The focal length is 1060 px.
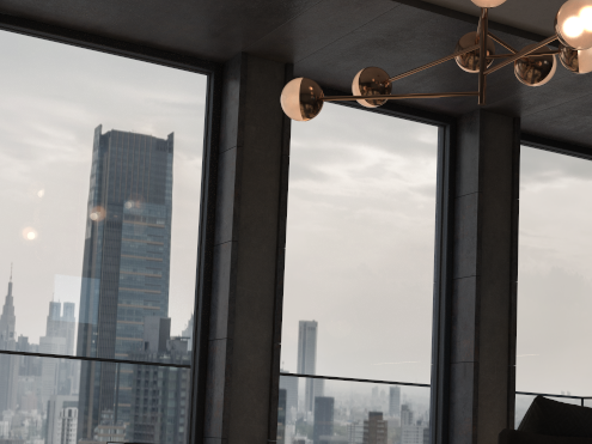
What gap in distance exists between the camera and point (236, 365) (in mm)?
6391

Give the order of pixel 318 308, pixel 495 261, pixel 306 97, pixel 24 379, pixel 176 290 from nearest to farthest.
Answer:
1. pixel 306 97
2. pixel 24 379
3. pixel 176 290
4. pixel 318 308
5. pixel 495 261

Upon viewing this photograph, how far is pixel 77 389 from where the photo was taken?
6.13m

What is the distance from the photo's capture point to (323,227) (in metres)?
7.18

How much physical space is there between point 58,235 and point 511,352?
10.8ft

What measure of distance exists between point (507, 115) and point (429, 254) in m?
1.16

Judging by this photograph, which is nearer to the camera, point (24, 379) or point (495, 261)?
point (24, 379)

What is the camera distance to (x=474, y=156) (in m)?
7.62

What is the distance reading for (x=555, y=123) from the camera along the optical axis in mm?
7946

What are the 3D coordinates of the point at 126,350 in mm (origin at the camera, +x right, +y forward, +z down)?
(-1029, 6327, 775)

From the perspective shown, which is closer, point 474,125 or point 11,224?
point 11,224

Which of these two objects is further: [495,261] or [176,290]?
[495,261]

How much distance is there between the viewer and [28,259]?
240 inches

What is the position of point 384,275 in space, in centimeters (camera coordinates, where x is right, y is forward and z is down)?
(61, 738, 38)

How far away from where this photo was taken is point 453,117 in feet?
25.8

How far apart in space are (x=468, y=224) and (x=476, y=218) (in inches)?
3.7

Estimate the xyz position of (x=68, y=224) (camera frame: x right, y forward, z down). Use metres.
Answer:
(-1.36, 6.27, 0.01)

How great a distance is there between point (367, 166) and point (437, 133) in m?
0.69

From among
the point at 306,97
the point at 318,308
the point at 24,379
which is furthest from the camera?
the point at 318,308

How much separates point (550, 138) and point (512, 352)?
182 centimetres

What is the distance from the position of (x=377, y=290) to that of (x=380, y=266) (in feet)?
0.56

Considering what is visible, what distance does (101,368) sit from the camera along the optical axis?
20.4ft

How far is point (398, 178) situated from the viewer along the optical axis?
7.56 metres
